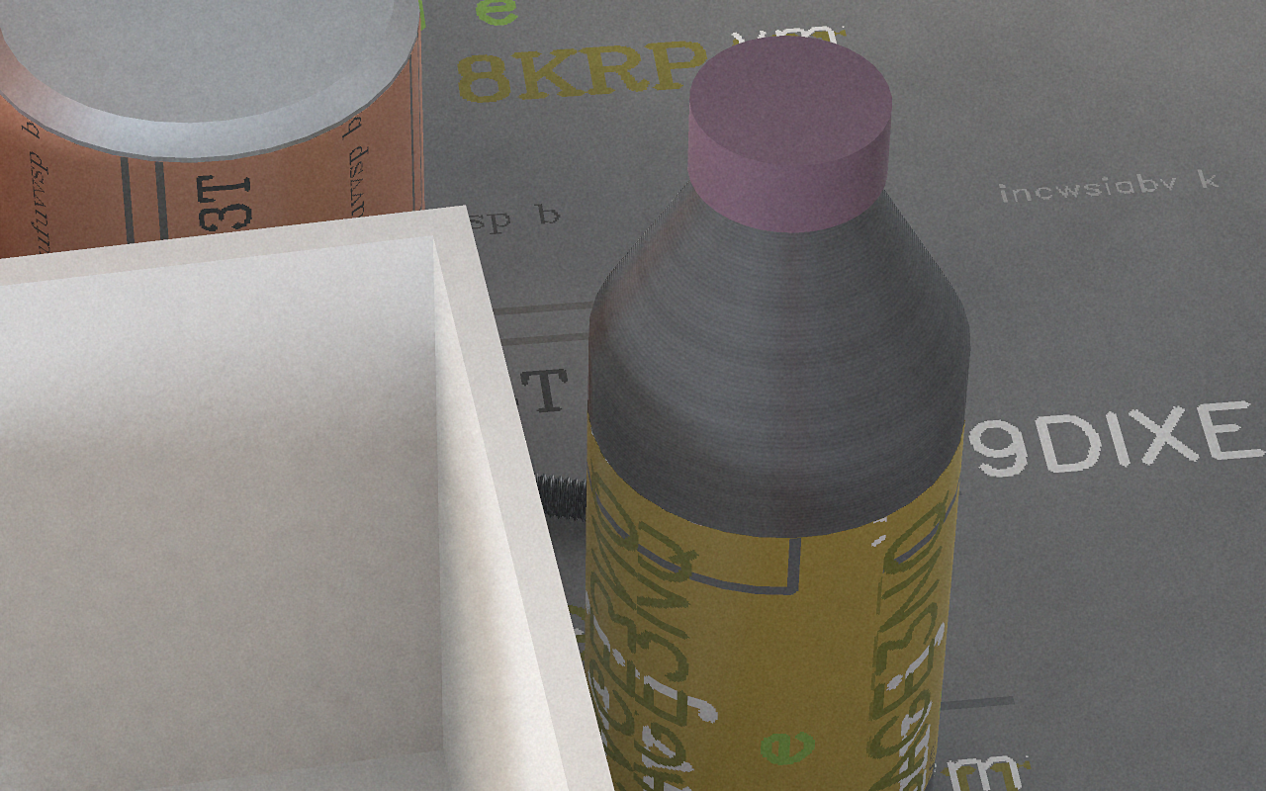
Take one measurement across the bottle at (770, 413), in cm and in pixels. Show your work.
True size: about 5.8 cm
Opposite edges: (588, 412), (965, 415)
Size in the image = sqrt((965 - 588)^2 + (415 - 412)^2) = 377 px
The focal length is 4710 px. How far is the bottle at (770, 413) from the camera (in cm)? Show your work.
Distance = focal length * true size / size in the image = 4710 * 5.8 / 377 = 72.5 cm
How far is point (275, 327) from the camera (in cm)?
73.0
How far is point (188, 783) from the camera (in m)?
0.797
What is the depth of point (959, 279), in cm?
89.8
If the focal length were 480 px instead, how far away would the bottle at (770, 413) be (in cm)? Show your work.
Distance = focal length * true size / size in the image = 480 * 5.8 / 377 = 7.4 cm
